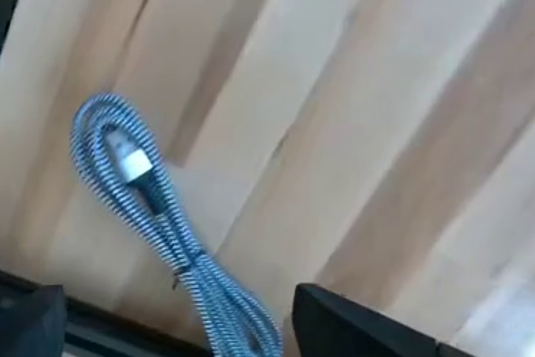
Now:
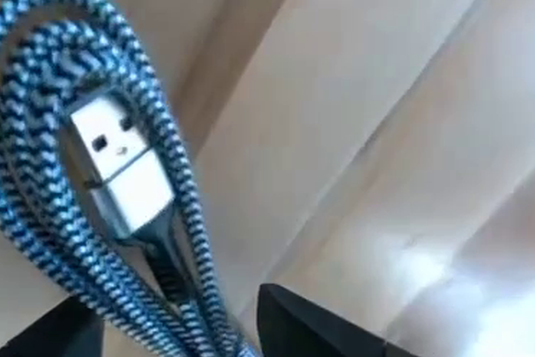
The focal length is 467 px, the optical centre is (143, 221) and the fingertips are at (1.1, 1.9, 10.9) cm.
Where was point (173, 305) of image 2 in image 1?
[155, 216]
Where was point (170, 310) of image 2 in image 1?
[153, 218]
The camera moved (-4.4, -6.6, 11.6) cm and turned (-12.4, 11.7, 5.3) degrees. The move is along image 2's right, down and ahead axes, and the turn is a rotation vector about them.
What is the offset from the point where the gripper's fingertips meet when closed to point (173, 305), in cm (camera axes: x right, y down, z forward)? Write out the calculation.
Same point in image 1: (155, 216)
Lens distortion: small
With the camera's turn undone = (155, 216) rotated by (12.4, -11.7, -5.3) degrees = (52, 115)
Shift in y = 115 - 305 = -190 px
Pixels from centre = 115 - 221 = -106 px
Depth = (focal length * move down - pixels from centre * move ahead) / shift = (467 * (-6.6) - (-106) * 11.6) / (-190) = (-3082.2 - (-1229.6)) / (-190) = -1852.6 / (-190) = 9.8 cm
Right of the camera = (x - centre x) * depth / focal length = (173 - 143) * 9.8 / 467 = 0.6 cm
Down from the camera = (y - centre y) * depth / focal length = (305 - 221) * 9.8 / 467 = 1.8 cm
Offset = (right, down, depth) - fingertips = (0.6, 1.8, 9.8) - (1.1, 1.9, 10.9) = (-0.5, -0.1, -1.1) cm
Between the fingers? yes
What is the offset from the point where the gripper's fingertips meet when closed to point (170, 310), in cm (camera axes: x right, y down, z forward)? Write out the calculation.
Same point in image 1: (153, 218)
Lens distortion: small
With the camera's turn undone = (153, 218) rotated by (12.4, -11.7, -5.3) degrees = (50, 118)
Shift in y = 118 - 310 = -192 px
Pixels from centre = 118 - 221 = -103 px
Depth = (focal length * move down - pixels from centre * move ahead) / shift = (467 * (-6.6) - (-103) * 11.6) / (-192) = (-3082.2 - (-1194.8)) / (-192) = -1887.4 / (-192) = 9.8 cm
Right of the camera = (x - centre x) * depth / focal length = (170 - 143) * 9.8 / 467 = 0.6 cm
Down from the camera = (y - centre y) * depth / focal length = (310 - 221) * 9.8 / 467 = 1.9 cm
Offset = (right, down, depth) - fingertips = (0.6, 1.9, 9.8) - (1.1, 1.9, 10.9) = (-0.5, 0.0, -1.1) cm
Between the fingers? yes
